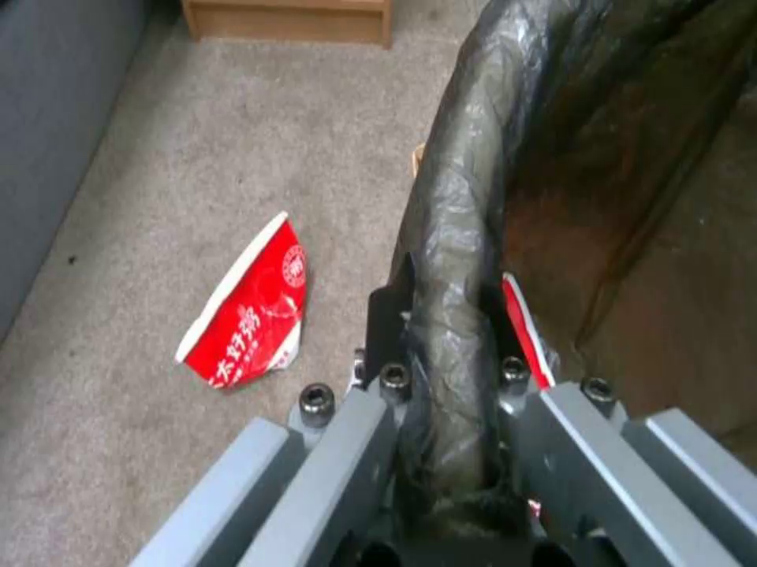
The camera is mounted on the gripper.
(1) Am I right that the crushed red-and-white paper cup at <243, 337> is wider than 5.4cm? (Y/N)
Solution: Y
(2) What's the camera depth reading for the crushed red-and-white paper cup at <243, 337> (centimetres)?
Solution: The crushed red-and-white paper cup at <243, 337> lies at roughly 43.0cm from the camera.
